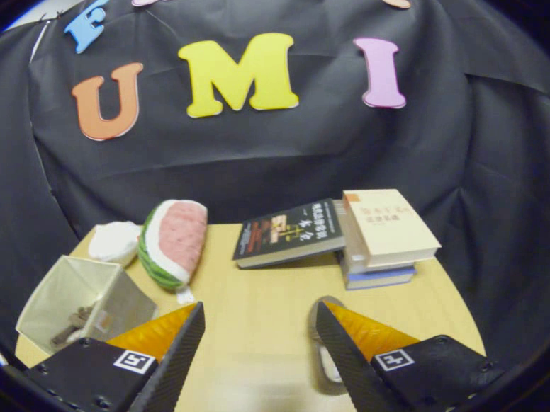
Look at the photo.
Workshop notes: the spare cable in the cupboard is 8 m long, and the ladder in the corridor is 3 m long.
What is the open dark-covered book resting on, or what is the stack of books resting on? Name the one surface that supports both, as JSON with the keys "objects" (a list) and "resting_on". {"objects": ["dark-covered book", "stack of books"], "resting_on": "wooden table"}
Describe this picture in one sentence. A gripper with two orange-padded fingers reaches over a light wooden table holding books, a watermelon-like item and a pale bin, in front of a black cloth decorated with colourful letters.
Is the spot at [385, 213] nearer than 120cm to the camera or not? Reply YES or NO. YES.
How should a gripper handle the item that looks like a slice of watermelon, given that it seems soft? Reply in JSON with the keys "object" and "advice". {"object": "watermelon-slice item", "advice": "Close the fingers gently around its sides and lift slowly, so that it isn't squashed."}
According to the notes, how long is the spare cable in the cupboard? 8 m
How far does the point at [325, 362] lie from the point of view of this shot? Approx. 27.6cm.
